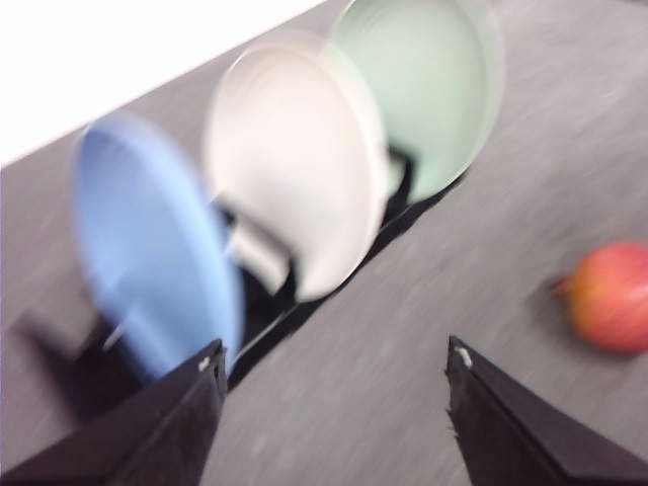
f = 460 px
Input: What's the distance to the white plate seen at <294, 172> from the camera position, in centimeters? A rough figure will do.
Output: About 40 centimeters from the camera.
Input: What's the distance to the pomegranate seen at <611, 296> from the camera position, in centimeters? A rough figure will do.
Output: About 33 centimeters from the camera.
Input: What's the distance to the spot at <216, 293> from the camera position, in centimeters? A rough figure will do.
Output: About 26 centimeters from the camera.
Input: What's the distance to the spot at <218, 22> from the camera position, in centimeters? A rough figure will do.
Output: About 72 centimeters from the camera.
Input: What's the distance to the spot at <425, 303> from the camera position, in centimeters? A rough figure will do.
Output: About 41 centimeters from the camera.
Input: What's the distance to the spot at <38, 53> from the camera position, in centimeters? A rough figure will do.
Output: About 57 centimeters from the camera.
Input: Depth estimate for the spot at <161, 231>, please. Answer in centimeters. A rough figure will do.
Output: That's 35 centimeters.
